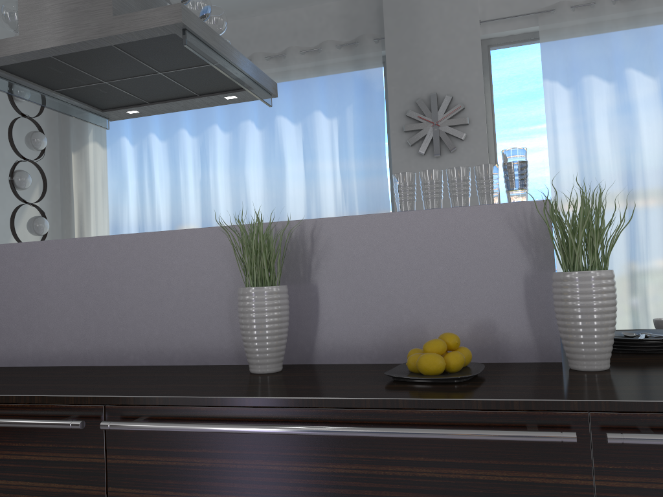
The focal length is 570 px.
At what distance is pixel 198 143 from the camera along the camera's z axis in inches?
204

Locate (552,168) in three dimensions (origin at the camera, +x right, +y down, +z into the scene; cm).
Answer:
(169, -61, 438)

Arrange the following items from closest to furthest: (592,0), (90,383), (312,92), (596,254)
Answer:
1. (596,254)
2. (90,383)
3. (592,0)
4. (312,92)

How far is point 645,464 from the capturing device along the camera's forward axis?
3.54 ft

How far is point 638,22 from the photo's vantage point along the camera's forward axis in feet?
13.8

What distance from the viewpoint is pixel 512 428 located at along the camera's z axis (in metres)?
1.15

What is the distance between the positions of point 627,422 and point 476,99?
3731mm

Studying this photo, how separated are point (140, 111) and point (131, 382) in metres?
1.82

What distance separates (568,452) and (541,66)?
4.13 meters

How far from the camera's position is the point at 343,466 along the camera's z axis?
1238 millimetres

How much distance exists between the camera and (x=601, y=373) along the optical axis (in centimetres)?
138

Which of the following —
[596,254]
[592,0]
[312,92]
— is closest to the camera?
[596,254]

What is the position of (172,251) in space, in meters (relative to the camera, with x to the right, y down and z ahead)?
(-0.53, 0.01, 1.91)

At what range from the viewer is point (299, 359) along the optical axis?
1770mm

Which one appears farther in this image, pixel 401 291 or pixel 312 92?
pixel 312 92

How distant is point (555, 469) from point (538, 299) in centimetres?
56

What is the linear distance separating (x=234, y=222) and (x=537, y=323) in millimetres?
3776

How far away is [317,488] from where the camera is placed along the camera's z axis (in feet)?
4.11

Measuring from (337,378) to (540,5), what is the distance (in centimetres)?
409

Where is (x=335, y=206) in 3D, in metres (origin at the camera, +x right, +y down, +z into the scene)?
(0.03, -0.35, 4.79)

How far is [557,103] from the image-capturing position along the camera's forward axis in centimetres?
438

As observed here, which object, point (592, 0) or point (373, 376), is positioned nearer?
point (373, 376)

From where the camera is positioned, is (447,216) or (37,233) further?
(37,233)
